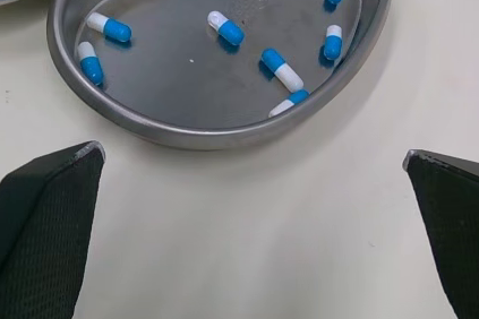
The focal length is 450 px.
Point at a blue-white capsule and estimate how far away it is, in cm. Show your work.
Location: (272, 59)
Endpoints: (264, 51), (299, 89)
Size in pixels = √((299 - 264)² + (89 - 51)²) = 52 px
Actual size ≈ 2.4 cm
Depth = focal length · actual size / size in pixels = 450 · 2.4 / 52 = 20.8 cm
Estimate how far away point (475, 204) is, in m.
0.076
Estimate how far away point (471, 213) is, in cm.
7.7
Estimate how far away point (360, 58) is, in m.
0.192
